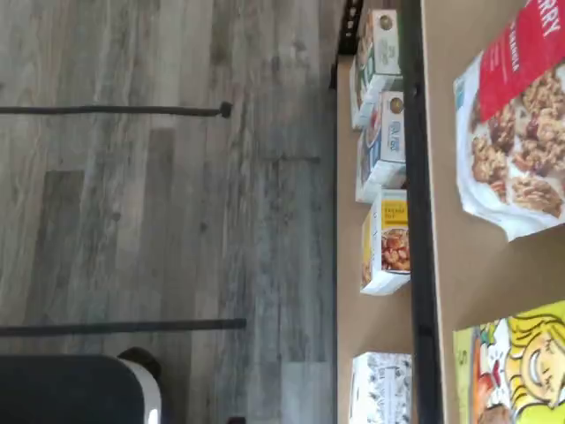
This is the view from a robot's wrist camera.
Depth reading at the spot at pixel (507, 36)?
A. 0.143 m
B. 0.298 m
B
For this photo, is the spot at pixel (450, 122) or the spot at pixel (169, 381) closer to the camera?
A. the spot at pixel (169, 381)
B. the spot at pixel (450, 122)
B
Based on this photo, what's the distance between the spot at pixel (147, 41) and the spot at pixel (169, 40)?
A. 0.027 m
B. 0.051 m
B
